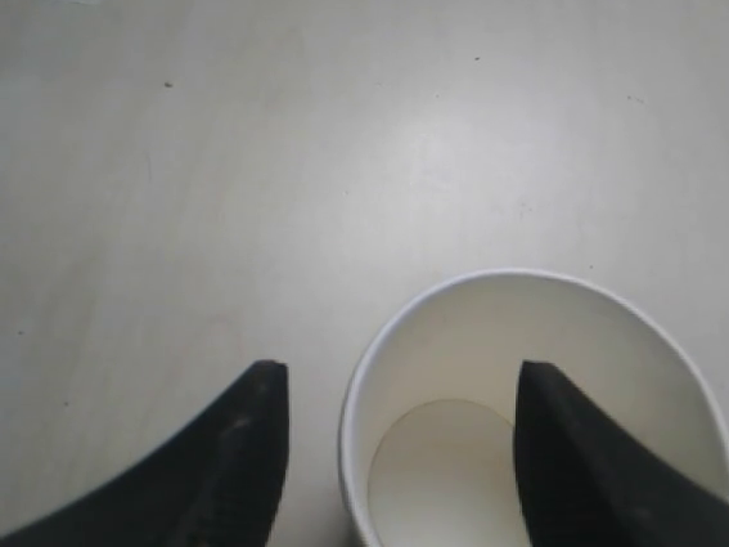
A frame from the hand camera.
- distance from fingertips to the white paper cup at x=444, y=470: 8.1 cm.
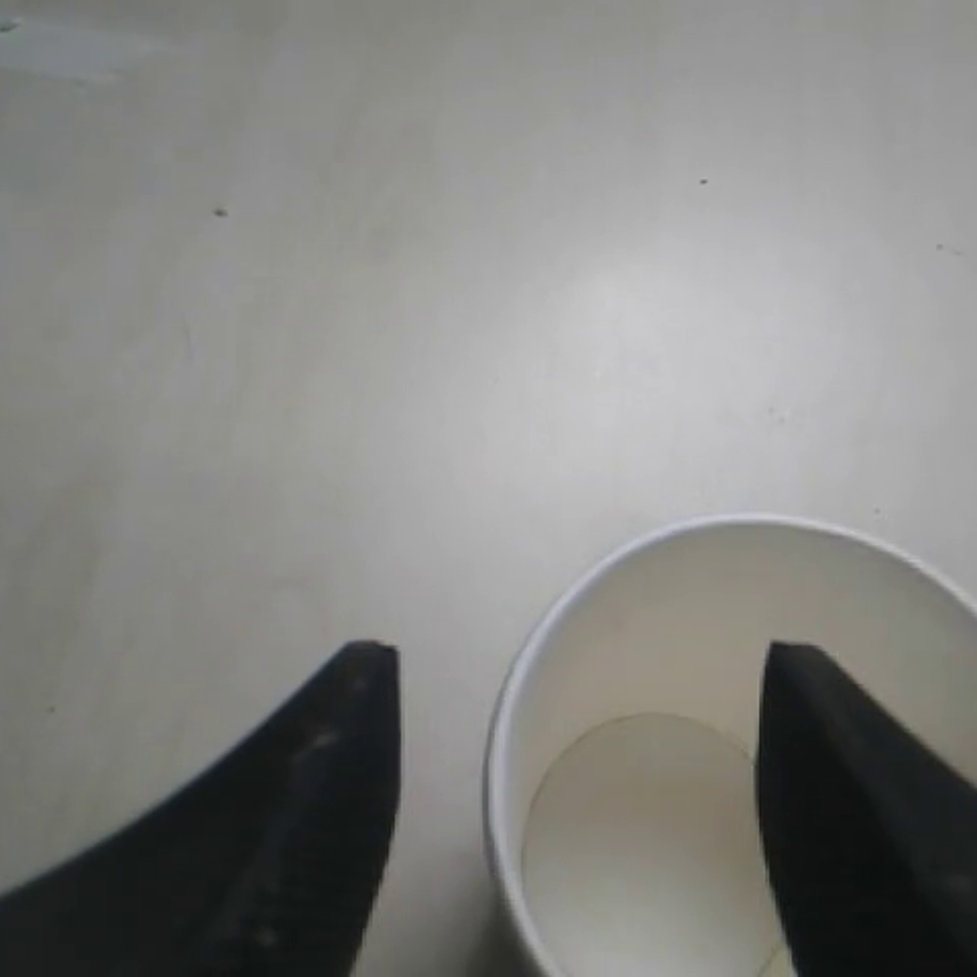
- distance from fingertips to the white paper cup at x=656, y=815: 8.5 cm.
